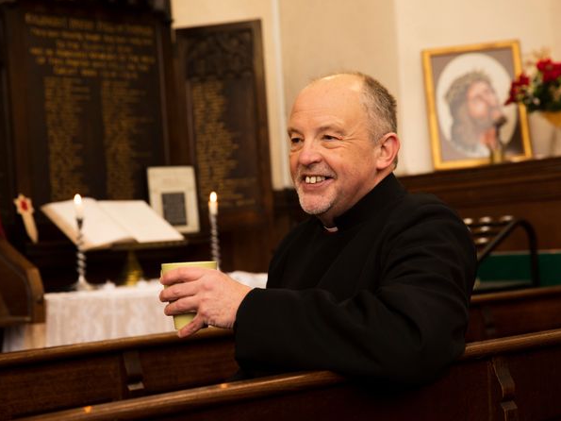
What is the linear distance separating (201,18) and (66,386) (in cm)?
581

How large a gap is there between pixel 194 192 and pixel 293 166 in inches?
179

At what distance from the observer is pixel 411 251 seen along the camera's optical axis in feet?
6.94

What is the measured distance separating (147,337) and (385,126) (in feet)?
3.55

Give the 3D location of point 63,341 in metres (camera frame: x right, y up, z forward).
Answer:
(-1.09, -0.66, 4.69)

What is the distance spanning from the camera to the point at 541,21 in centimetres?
864

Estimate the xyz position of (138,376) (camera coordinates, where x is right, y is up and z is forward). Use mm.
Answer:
(-453, -526, 2967)

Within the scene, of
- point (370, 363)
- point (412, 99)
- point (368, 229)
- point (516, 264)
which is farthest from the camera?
point (412, 99)

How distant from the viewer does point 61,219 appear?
5.57 metres

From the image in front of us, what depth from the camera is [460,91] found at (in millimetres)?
8695

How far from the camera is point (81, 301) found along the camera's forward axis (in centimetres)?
468

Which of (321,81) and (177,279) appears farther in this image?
(321,81)

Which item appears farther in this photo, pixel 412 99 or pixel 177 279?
pixel 412 99

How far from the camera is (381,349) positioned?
1935 mm

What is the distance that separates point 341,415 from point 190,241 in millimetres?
4959

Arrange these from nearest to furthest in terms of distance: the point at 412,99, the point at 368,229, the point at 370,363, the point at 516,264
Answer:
the point at 370,363 → the point at 368,229 → the point at 516,264 → the point at 412,99

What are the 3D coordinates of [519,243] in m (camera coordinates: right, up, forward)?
(1.96, -0.27, 7.65)

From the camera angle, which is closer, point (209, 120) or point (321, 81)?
point (321, 81)

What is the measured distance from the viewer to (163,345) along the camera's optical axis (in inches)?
121

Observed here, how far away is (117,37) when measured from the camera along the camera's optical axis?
7.17 metres

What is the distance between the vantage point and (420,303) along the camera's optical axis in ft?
6.43

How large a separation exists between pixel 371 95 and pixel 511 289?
156 inches

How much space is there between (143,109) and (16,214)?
1413 millimetres
